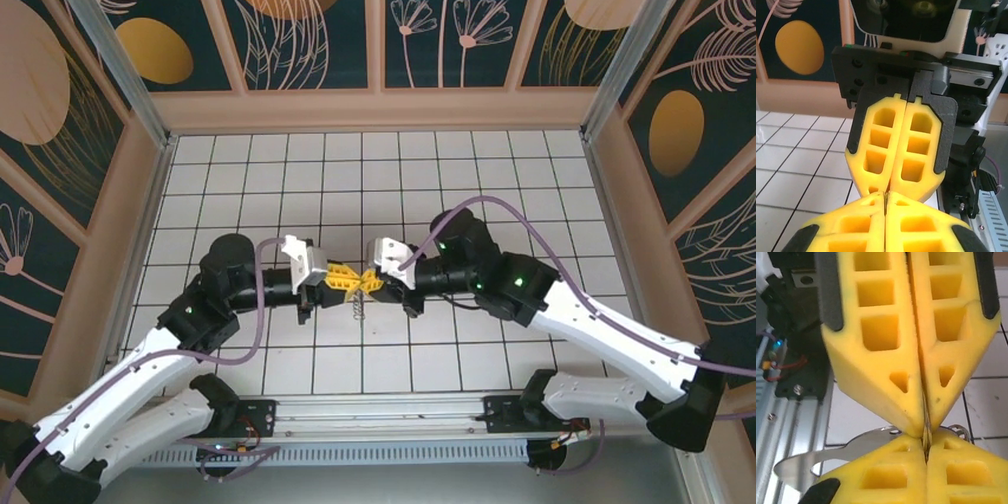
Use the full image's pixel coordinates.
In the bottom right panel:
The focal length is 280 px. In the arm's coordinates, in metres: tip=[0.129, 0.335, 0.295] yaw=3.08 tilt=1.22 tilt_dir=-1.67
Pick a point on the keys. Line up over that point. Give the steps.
Keys: at (927, 424)
Spot straight below the gripper: (925, 448)
Offset right in the picture ≈ -0.002 m
Offset up in the picture ≈ -0.001 m
Picture right, in the arm's axes = (cos(yaw), sin(yaw)) = (cos(3.08), sin(3.08)) = (-0.998, 0.062)
Picture up, in the arm's axes = (-sin(yaw), cos(yaw)) = (-0.062, -0.998)
Move = offset right · picture right + offset up · picture up = -0.002 · (-0.998, 0.062) + (-0.001) · (-0.062, -0.998) = (0.002, 0.001) m
Goal = tip + move = (0.129, 0.335) + (0.002, 0.001) = (0.131, 0.336) m
Length of the move = √(0.002² + 0.001²) = 0.002 m
Lined up before the move (within 0.02 m)? 0.002 < 0.02, so yes
